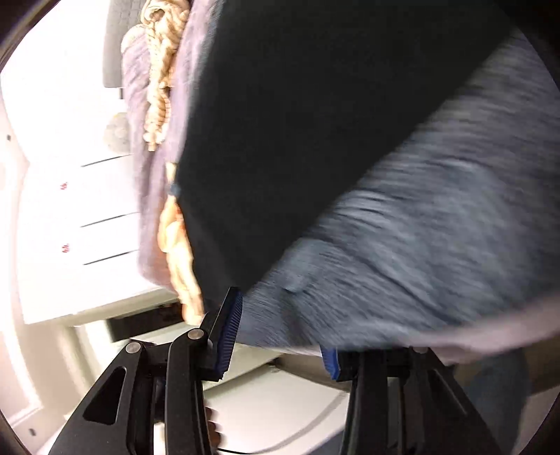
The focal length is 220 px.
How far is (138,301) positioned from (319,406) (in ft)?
5.683

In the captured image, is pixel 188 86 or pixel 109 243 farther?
pixel 109 243

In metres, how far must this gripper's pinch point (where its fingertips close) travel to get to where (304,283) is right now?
0.019

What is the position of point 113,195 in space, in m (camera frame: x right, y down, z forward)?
(-1.618, -0.433, 1.691)

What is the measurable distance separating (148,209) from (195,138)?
61.6 cm

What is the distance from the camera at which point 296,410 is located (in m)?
1.081

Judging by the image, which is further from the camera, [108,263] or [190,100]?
[108,263]

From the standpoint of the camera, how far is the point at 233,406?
3.930 ft

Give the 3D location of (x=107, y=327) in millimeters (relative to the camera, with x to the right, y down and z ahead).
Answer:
(-1975, 1055, 1813)

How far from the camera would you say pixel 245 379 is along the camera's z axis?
1.519m

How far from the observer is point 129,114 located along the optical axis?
2.466ft

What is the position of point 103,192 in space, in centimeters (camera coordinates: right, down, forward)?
(-173.0, -46.0, 163.4)

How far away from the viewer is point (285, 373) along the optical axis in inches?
59.21

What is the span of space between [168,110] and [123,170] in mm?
1891

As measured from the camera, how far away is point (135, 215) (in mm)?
1778

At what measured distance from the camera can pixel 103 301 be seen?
1.414 m

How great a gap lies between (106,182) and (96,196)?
0.601ft

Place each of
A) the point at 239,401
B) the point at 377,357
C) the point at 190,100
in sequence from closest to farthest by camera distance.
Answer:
the point at 377,357 → the point at 190,100 → the point at 239,401

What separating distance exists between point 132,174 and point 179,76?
6.708 ft

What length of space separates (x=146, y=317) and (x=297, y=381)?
1855 mm

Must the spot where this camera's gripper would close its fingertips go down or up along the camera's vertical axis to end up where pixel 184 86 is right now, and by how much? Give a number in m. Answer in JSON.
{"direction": "up", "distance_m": 0.313}

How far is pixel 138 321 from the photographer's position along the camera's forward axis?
6.706 ft

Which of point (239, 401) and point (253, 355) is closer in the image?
point (239, 401)

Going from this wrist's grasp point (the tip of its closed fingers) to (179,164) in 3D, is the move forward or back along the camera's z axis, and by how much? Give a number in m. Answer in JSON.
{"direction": "forward", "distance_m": 0.221}

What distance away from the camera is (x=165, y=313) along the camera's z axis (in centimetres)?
221.8

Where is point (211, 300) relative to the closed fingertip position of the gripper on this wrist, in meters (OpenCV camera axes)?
(-0.111, 0.071, 0.221)

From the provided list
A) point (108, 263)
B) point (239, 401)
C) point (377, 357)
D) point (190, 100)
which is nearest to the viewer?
point (377, 357)
